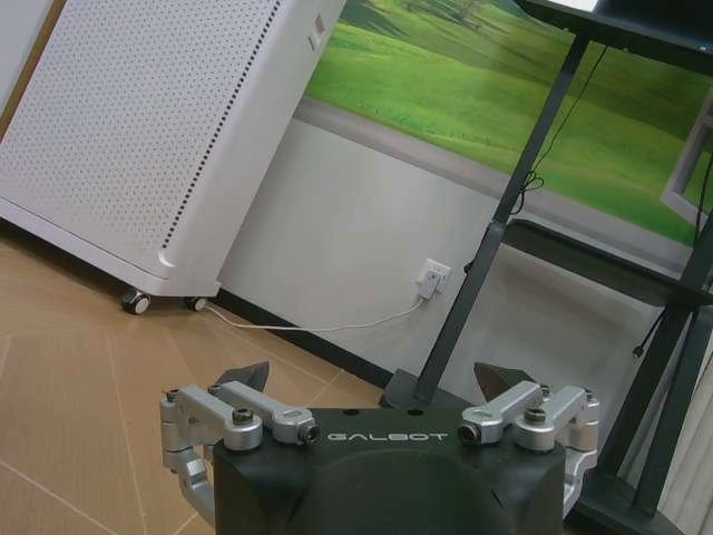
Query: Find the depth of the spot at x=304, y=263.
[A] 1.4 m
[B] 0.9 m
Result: A
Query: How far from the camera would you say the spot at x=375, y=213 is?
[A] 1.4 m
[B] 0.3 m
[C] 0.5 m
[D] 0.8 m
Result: A
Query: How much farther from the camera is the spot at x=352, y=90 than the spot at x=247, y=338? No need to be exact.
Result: 0.2 m
